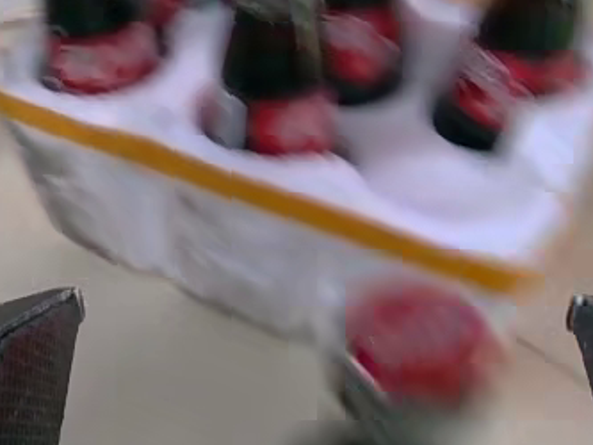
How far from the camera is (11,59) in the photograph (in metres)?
0.31

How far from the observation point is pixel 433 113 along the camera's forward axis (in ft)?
1.10

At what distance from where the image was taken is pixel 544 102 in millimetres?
319

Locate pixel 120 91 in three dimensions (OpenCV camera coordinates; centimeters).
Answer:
(-7.7, -5.7, 30.6)

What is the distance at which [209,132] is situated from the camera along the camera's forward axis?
291 millimetres

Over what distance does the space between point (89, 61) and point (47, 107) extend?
2.7 centimetres

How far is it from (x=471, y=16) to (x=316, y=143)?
0.384 ft

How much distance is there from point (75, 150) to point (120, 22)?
0.188 feet

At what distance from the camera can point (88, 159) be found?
0.982ft

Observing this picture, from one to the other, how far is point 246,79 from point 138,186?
2.60 inches

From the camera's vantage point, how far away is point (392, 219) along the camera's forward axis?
0.25 m

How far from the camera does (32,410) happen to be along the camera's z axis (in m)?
0.08

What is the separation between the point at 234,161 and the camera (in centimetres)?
27.0

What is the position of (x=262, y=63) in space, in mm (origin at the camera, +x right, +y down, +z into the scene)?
(-13, -59, 268)

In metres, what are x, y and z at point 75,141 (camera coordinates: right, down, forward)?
(-0.095, -0.035, 0.296)

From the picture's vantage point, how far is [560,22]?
0.998 ft

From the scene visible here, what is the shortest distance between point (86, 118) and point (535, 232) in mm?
180
